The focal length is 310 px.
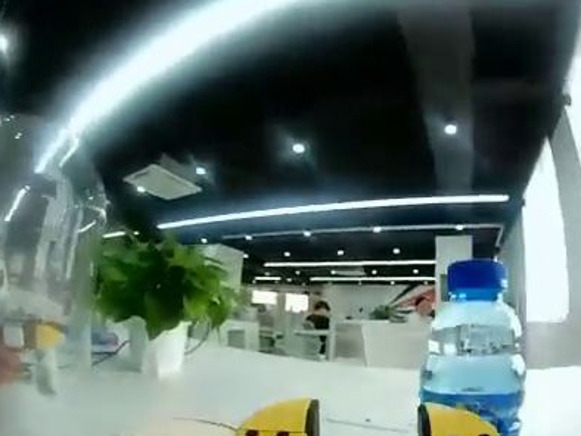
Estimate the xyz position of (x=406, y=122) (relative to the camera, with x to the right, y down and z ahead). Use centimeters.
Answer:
(107.9, -95.7, 282.2)

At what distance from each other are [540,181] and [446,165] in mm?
1151

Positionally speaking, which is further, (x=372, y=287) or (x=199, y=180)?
(x=372, y=287)

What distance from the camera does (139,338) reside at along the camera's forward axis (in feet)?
1.969

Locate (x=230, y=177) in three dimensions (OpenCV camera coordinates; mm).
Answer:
(-817, -546, 4163)

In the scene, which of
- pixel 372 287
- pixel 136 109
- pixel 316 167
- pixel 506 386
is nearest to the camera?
pixel 506 386

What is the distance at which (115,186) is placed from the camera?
4.551m

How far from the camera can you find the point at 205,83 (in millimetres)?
2730

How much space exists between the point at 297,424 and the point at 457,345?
0.349 ft

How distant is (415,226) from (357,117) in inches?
102.63

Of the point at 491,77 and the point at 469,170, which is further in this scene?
the point at 469,170

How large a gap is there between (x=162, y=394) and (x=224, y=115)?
3.017m

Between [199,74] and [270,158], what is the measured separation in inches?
55.29

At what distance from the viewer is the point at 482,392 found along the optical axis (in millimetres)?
122

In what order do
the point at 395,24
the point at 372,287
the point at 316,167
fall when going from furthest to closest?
the point at 372,287, the point at 316,167, the point at 395,24

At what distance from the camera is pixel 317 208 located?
443.4 centimetres

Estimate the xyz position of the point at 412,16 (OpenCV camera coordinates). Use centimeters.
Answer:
(75.0, -149.4, 181.1)

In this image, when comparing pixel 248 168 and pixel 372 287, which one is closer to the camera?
pixel 248 168

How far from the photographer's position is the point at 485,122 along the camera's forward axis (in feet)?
8.303

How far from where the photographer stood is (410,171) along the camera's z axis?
3.487 meters

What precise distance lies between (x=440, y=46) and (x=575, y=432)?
252.1cm

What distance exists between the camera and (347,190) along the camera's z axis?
4090 mm

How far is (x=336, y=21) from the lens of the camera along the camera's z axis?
6.553 ft
